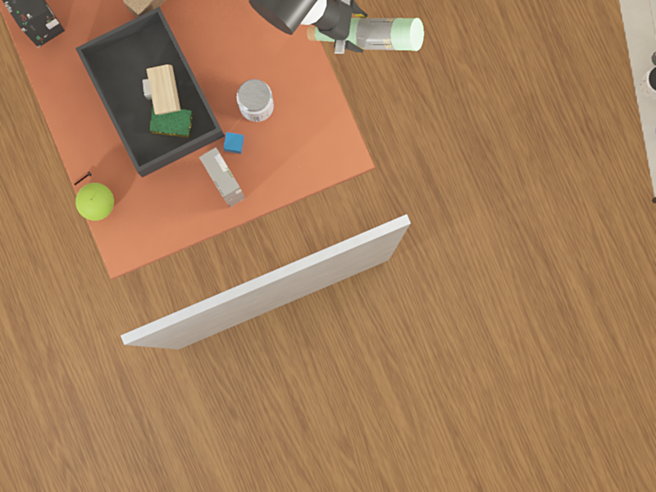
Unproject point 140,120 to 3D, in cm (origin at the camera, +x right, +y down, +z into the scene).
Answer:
(-40.7, -27.4, 279.2)

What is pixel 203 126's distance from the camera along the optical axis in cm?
279.1

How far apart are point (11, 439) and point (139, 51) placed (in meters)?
1.311

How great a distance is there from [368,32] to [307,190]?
0.456 metres

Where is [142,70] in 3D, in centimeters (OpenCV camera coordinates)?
(-40.5, -38.2, 280.2)

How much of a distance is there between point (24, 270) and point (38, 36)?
40.49 inches

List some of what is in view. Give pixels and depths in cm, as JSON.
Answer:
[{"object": "bottle", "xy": [380, 34], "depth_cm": 243.8}, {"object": "jar", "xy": [255, 100], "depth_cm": 268.4}]

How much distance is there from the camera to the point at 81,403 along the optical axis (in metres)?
3.573

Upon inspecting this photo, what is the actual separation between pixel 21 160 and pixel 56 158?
0.098 meters

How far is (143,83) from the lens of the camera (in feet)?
9.023

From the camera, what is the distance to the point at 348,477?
3.554 m

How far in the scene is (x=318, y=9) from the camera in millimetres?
2261

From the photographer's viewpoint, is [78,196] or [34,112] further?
[34,112]

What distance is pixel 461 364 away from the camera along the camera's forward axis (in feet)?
11.754

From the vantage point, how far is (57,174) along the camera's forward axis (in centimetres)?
363.1

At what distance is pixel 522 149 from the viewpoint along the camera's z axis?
11.935 ft

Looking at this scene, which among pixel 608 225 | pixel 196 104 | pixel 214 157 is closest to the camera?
pixel 214 157

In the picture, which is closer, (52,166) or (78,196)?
(78,196)
